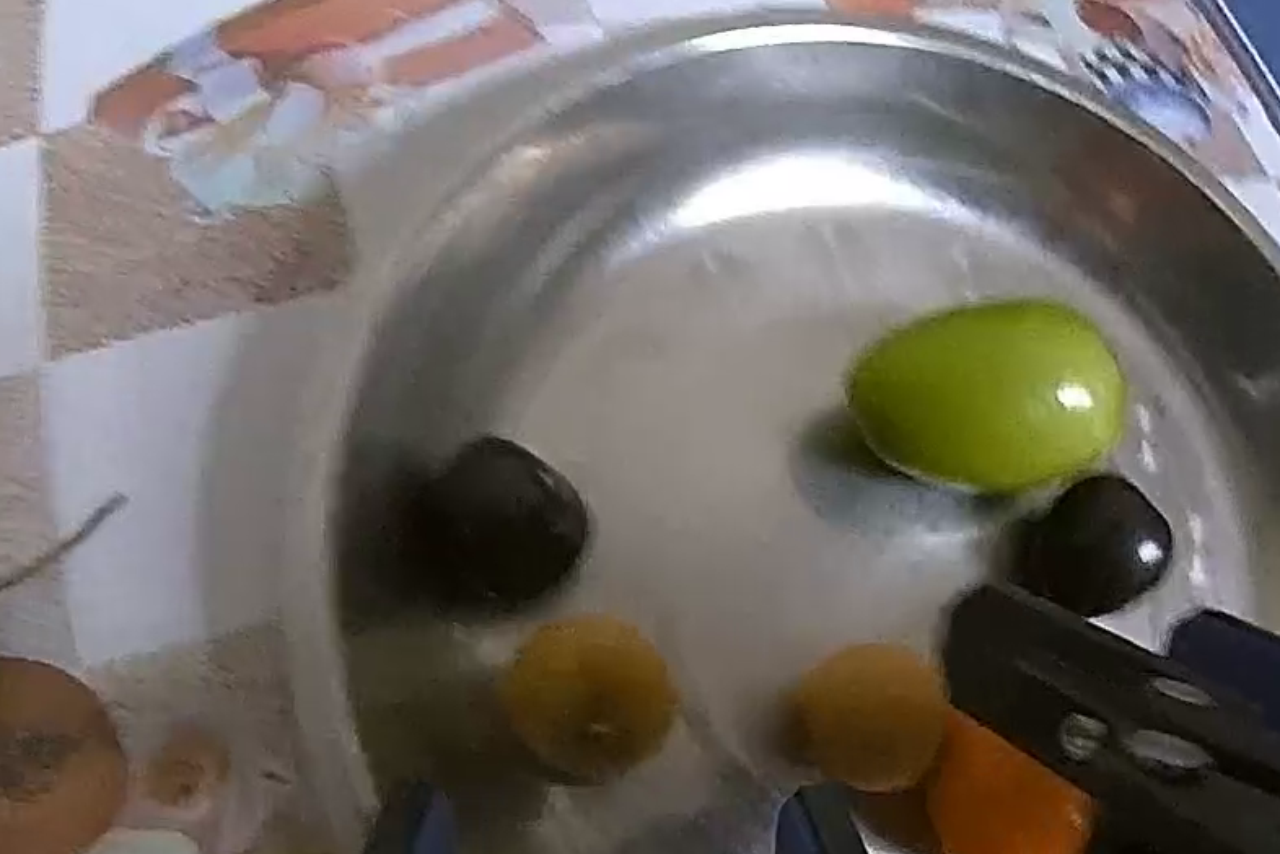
**To grasp the brown fruit at [590, 695], what opening width is needed?**
2.5 cm

**Depth-wise, which is further back, the green fruit at [997, 393] or the steel bowl?**
The steel bowl

**I'd like the distance from the camera to the brown fruit at [590, 695].**
15.1 cm

**What depth would a depth sensor at the camera report for the dark fruit at [1096, 548]?**
17.3 cm

